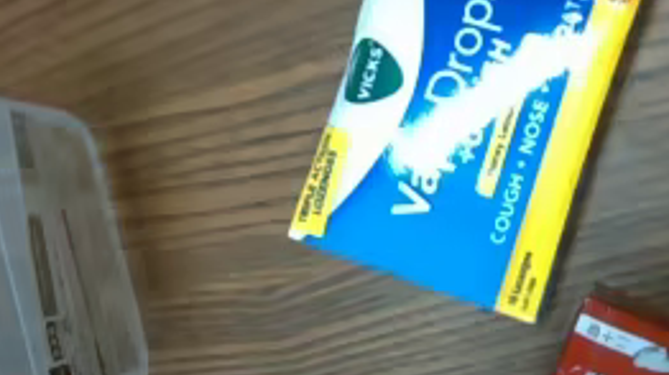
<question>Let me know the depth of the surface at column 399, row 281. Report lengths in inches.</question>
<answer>11.0 inches.</answer>
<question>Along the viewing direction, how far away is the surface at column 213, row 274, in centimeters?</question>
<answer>30.4 centimeters.</answer>
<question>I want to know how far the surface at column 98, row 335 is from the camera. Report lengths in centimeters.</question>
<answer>26.8 centimeters.</answer>
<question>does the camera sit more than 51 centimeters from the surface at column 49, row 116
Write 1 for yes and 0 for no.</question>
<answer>0</answer>
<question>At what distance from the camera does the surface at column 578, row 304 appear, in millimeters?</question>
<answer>261 millimeters.</answer>
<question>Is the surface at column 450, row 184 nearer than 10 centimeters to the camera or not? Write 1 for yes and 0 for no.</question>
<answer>0</answer>
